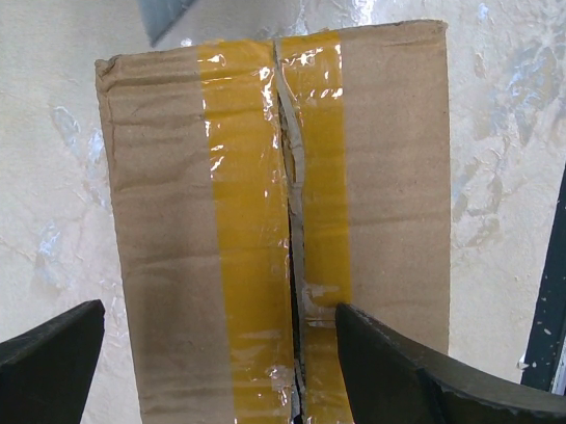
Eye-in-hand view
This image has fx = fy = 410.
Depth of the glossy yellow tape at (237, 70) from the viewer?
(a) 7.5 cm (b) 12.1 cm
(b)
Estimate the left/right move needed to align the gripper with the glossy yellow tape at (237, 70). In centimeters, please.
Right 0.8 cm
